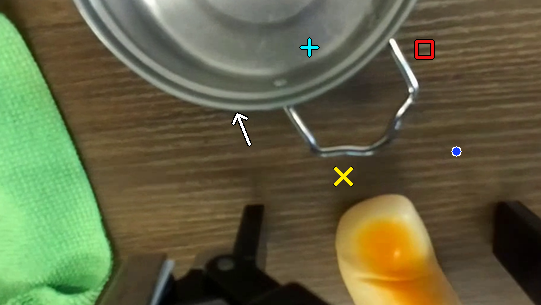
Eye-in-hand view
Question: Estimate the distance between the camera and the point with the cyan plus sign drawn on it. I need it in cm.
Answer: Looks like 14.9 cm.

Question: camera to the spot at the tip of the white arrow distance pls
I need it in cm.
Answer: I'd say 16.0 cm.

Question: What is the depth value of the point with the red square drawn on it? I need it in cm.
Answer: Somewhere near 14.7 cm.

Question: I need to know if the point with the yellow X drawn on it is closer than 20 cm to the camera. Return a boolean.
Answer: True

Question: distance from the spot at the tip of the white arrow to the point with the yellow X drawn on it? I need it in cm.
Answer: The distance is about 4.5 cm.

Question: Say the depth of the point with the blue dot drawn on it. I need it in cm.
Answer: I'd say 15.3 cm.

